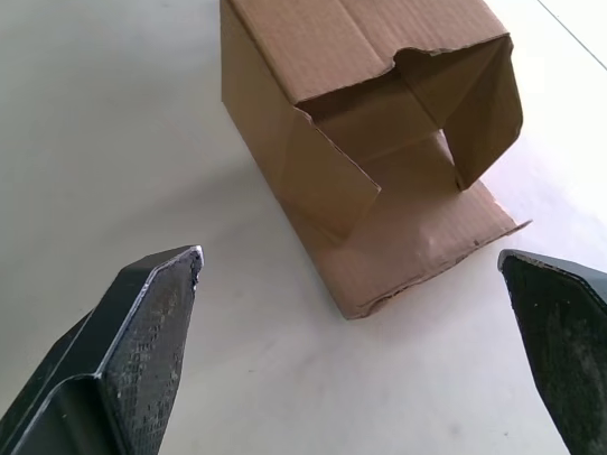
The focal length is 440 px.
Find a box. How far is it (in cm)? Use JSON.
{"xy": [314, 79], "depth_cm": 15.4}
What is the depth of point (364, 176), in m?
0.151
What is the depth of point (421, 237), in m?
0.193
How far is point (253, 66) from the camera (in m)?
0.170
